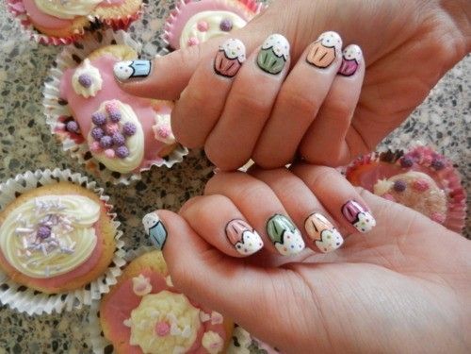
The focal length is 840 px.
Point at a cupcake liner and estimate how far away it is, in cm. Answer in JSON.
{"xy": [63, 110], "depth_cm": 39.9}
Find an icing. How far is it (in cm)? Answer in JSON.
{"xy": [109, 141], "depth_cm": 38.4}
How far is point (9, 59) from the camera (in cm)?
41.2
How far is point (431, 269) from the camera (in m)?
0.31
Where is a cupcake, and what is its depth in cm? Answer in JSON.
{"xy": [108, 115], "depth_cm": 38.7}
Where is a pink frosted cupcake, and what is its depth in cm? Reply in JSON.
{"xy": [414, 183], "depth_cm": 39.6}
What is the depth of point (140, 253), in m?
0.40
